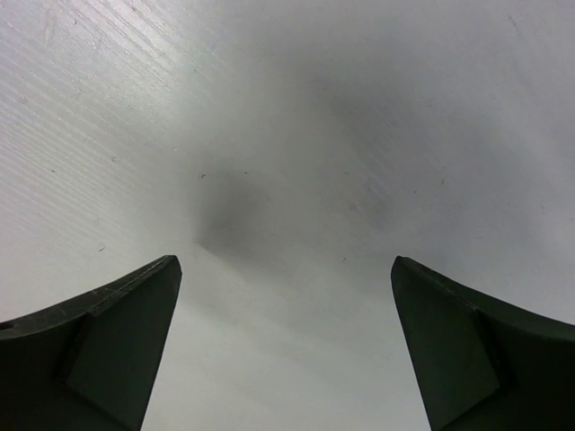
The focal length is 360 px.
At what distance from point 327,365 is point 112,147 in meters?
0.174

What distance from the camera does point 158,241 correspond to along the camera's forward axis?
0.544 ft

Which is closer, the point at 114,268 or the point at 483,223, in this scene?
the point at 483,223

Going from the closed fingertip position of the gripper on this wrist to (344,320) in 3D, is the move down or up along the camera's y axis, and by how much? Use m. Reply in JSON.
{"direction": "down", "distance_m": 0.038}

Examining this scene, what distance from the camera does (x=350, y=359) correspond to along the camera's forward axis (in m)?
0.217

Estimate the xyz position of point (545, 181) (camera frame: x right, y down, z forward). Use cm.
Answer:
(10.6, -1.3, 14.2)

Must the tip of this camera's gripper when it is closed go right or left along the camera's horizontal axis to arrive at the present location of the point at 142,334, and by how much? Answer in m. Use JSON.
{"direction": "left", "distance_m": 0.045}

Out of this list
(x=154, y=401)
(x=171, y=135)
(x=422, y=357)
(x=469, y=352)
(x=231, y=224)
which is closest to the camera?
(x=469, y=352)

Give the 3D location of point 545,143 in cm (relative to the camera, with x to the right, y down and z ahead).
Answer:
(9.9, -2.7, 13.2)

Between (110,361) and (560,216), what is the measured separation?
179 mm

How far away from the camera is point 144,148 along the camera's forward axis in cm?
13.9

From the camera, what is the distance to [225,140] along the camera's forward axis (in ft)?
0.445

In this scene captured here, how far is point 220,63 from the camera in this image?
120mm

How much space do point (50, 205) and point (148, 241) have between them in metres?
0.045

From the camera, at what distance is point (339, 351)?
8.34 inches

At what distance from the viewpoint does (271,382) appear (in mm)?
234

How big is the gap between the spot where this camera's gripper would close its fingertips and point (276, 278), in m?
0.031

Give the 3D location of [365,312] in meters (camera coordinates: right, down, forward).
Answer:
(0.044, 0.053, 0.191)

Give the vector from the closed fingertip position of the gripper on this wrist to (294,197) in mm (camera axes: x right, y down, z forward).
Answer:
(4, -28, 1)

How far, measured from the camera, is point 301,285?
0.180 m

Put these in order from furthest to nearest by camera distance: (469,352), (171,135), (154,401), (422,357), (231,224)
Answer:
(154,401), (231,224), (171,135), (422,357), (469,352)

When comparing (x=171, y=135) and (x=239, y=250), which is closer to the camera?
(x=171, y=135)

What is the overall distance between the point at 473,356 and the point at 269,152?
0.310 ft

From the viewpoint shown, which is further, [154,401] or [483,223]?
[154,401]

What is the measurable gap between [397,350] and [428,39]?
169 mm

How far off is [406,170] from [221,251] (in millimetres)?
90

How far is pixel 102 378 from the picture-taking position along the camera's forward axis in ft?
0.291
